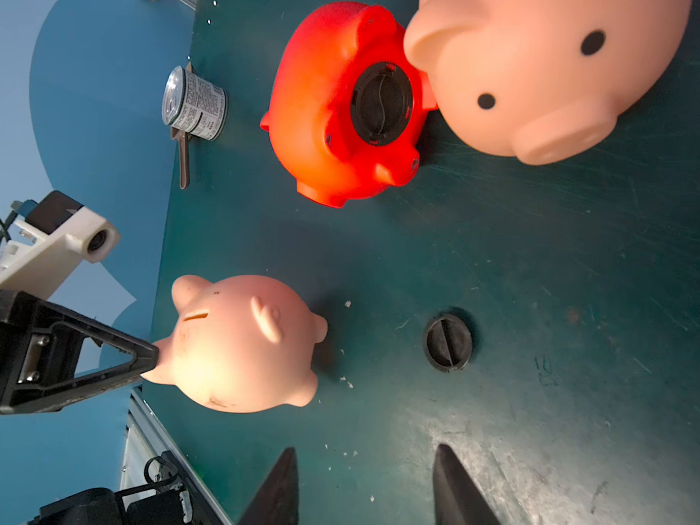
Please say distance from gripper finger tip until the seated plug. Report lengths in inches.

7.7 inches.

